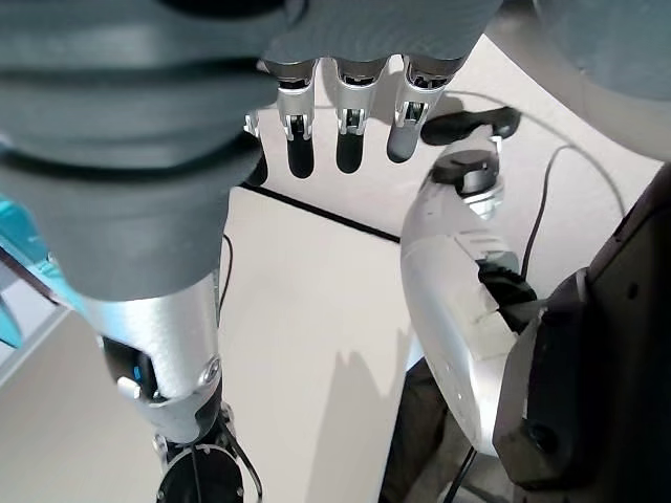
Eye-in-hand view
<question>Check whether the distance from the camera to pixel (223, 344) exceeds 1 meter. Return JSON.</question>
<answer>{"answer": false}</answer>
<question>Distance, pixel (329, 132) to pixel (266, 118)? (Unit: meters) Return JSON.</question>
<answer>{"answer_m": 0.198}</answer>
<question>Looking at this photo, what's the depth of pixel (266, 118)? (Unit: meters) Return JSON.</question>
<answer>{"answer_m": 0.949}</answer>
